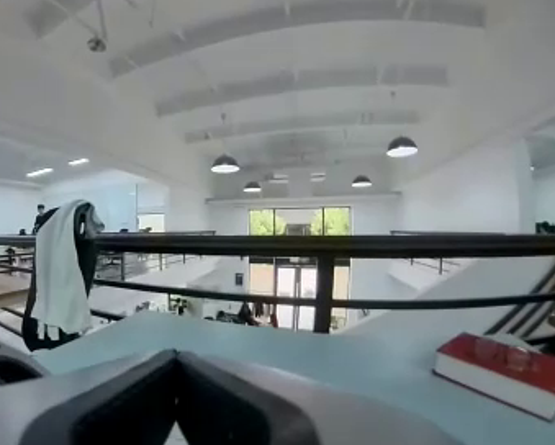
The spot at pixel (89, 211) lies at roughly 0.74 metres from the camera.
The spot at pixel (297, 130) lies at roughly 5.36 metres from the camera.
The spot at pixel (146, 156) lies at roughly 4.16 metres from the camera.
The spot at pixel (153, 15) lies at roughly 2.32 metres from the camera.
The spot at pixel (213, 108) lies at roughly 4.68 metres from the camera.
The spot at pixel (302, 180) lies at roughly 6.40 metres from the camera.
